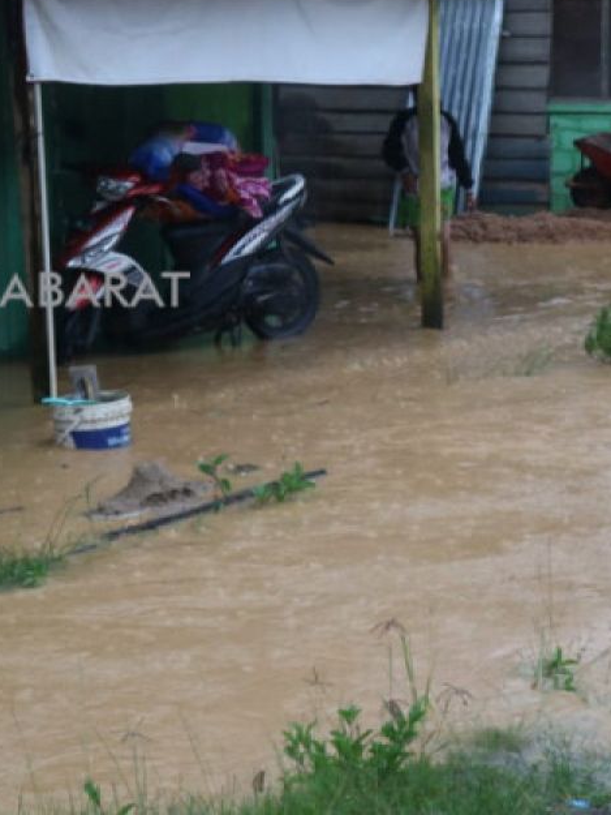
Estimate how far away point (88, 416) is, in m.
8.273
